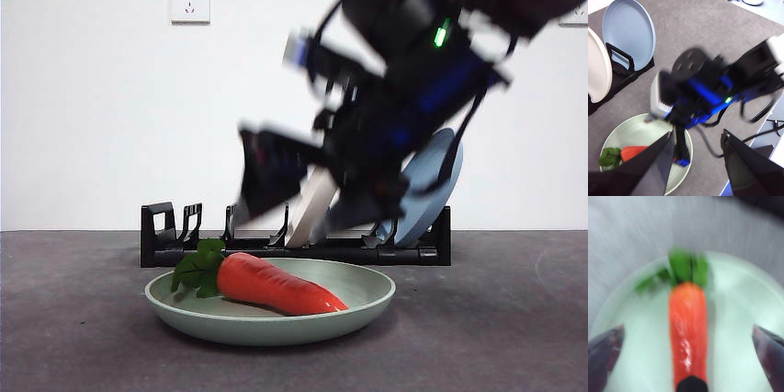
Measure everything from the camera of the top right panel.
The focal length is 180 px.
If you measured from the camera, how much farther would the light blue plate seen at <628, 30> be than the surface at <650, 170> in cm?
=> 48
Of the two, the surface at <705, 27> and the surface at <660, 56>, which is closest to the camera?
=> surface at <660, 56>
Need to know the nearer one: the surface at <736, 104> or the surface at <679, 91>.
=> surface at <679, 91>
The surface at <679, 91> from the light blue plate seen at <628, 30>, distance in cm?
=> 39
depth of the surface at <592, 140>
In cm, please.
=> 46
